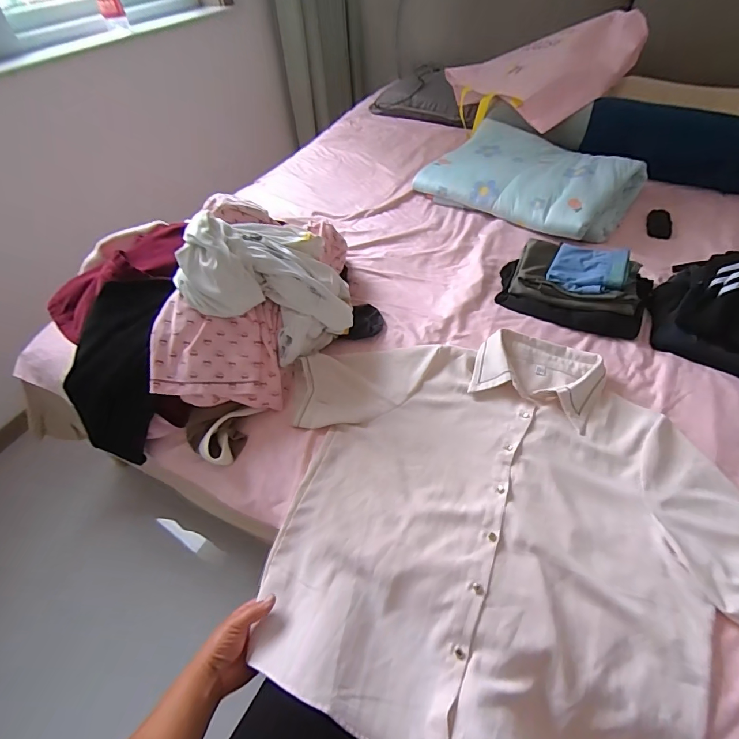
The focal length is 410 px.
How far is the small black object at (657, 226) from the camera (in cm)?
107.0
